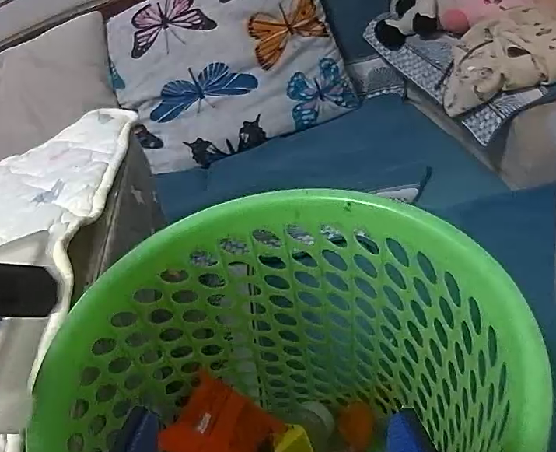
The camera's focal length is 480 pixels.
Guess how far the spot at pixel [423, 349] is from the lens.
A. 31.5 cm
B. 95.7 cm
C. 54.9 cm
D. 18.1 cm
A. 31.5 cm
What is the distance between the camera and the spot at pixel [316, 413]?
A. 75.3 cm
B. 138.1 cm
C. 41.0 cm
C. 41.0 cm
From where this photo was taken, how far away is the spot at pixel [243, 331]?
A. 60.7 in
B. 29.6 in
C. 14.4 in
C. 14.4 in
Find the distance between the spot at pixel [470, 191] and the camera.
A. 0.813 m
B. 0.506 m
A. 0.813 m
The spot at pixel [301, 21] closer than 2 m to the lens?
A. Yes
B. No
A. Yes
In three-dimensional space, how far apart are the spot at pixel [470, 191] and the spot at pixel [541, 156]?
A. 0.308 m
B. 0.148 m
B. 0.148 m
